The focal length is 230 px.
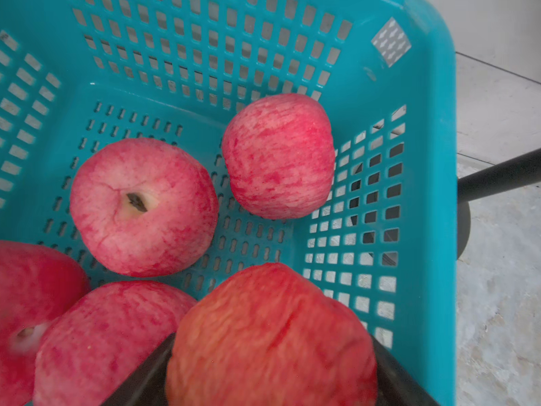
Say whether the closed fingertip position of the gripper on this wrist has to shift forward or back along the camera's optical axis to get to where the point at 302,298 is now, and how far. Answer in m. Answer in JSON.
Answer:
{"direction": "back", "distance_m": 0.021}

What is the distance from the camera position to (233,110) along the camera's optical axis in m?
0.18

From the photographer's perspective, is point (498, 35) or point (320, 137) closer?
point (320, 137)

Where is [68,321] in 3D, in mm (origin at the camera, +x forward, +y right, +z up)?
(97, -87, -48)

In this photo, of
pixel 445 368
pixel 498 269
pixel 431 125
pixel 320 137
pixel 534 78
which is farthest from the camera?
pixel 498 269

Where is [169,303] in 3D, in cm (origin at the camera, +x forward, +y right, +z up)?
(10.8, -4.8, -4.6)

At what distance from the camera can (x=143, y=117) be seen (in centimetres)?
18.2

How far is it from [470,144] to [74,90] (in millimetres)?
365

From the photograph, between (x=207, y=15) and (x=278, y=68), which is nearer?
(x=207, y=15)

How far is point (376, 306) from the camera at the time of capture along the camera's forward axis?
4.03 inches

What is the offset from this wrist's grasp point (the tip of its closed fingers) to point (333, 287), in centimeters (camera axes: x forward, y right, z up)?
(4.0, 3.7, 0.6)

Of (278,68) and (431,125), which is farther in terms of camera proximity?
(278,68)

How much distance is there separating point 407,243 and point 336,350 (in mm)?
54

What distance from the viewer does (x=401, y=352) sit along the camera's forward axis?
85 millimetres

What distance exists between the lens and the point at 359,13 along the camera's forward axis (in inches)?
4.63

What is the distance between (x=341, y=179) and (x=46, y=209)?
201 mm

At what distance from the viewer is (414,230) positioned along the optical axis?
9.3cm

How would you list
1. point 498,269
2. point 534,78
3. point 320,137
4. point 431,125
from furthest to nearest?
1. point 498,269
2. point 534,78
3. point 320,137
4. point 431,125

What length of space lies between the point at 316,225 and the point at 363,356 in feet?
0.35

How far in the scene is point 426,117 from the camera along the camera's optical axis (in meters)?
0.10

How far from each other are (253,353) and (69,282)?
0.12 metres

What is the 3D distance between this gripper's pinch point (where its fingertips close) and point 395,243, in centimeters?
6.6

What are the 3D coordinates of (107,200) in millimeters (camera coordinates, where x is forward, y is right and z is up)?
(104, -74, 1)

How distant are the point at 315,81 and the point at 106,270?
0.19 meters

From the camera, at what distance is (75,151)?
0.17m

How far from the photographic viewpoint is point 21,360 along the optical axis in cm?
10.0

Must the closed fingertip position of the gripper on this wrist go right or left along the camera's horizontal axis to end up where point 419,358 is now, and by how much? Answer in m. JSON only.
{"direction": "right", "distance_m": 0.052}
